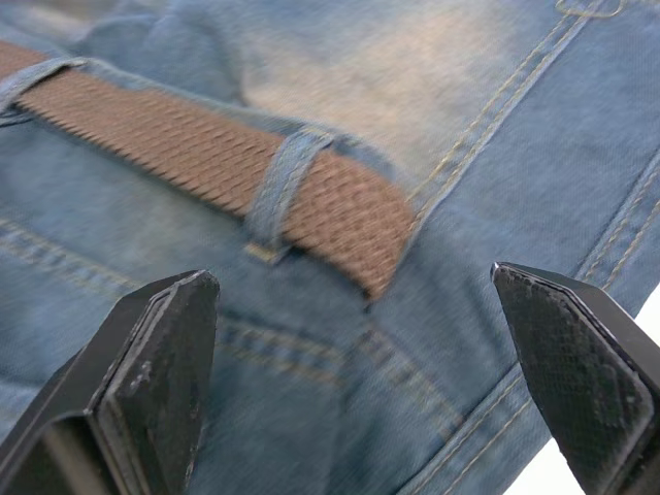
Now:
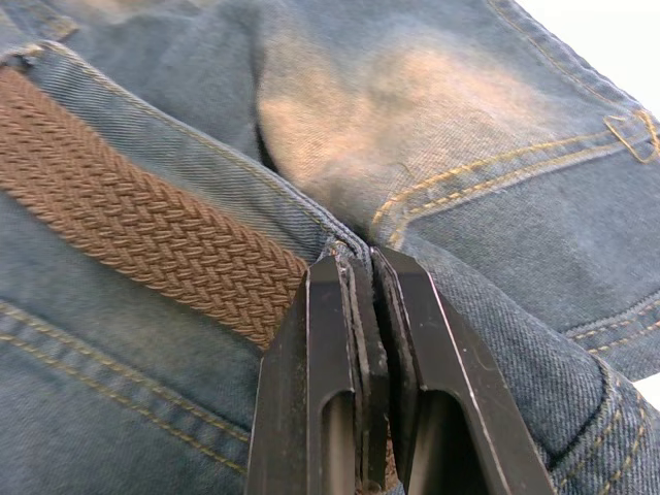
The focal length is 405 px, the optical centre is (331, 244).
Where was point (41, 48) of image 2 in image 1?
out of view
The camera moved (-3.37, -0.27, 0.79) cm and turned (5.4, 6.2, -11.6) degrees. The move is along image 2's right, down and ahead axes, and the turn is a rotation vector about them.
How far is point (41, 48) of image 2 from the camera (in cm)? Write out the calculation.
In image 1: out of view, so can't triangulate
Depth by eye ≈ 12.1 cm
